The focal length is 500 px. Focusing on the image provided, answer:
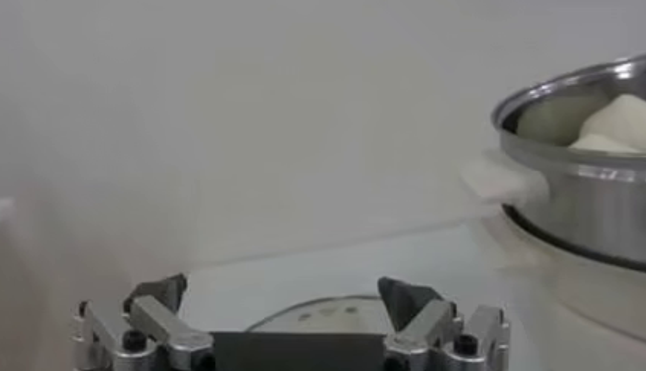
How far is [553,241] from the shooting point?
37.2 centimetres

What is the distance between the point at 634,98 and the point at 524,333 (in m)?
0.24

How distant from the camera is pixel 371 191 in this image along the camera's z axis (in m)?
0.74

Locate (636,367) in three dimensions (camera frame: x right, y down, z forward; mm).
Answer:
(205, 119, 359)

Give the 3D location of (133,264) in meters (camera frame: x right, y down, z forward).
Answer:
(-0.320, 0.134, 0.822)

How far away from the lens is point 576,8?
2.096 feet

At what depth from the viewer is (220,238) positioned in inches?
31.17

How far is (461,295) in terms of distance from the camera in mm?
594

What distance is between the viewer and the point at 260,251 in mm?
791

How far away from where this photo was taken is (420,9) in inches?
25.63

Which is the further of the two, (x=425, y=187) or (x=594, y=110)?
(x=425, y=187)

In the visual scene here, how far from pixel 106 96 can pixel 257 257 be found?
13.30 inches

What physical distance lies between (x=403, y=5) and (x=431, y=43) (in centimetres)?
6.1

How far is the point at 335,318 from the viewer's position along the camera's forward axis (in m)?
0.54

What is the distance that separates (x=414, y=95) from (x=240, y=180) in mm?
280

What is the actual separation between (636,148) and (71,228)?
0.78m

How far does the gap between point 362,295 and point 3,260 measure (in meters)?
0.65

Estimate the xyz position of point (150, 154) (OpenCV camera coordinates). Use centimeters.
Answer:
(-26.7, -4.7, 74.9)

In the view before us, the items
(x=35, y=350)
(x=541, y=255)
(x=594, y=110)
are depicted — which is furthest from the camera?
(x=35, y=350)

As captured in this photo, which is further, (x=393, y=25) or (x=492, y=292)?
(x=393, y=25)

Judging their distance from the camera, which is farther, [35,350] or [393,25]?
[35,350]

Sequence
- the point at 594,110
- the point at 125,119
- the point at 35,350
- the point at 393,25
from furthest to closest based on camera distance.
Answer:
the point at 35,350
the point at 125,119
the point at 393,25
the point at 594,110

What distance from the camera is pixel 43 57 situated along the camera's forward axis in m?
0.71
